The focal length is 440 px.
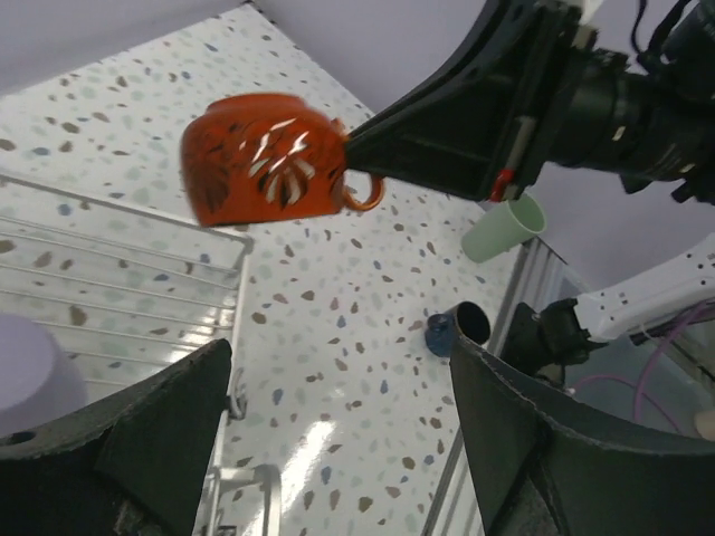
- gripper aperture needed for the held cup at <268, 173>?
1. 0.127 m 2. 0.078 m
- 2. 0.078 m
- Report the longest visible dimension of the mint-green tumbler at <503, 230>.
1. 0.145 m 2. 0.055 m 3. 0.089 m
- 1. 0.145 m
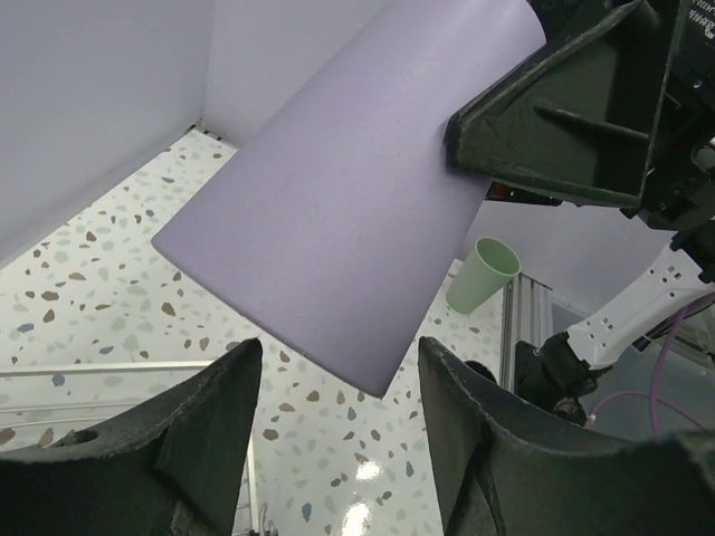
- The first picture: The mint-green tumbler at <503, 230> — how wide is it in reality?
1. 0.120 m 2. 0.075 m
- 2. 0.075 m
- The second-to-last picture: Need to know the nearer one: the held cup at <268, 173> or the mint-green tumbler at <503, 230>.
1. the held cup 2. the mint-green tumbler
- 1. the held cup
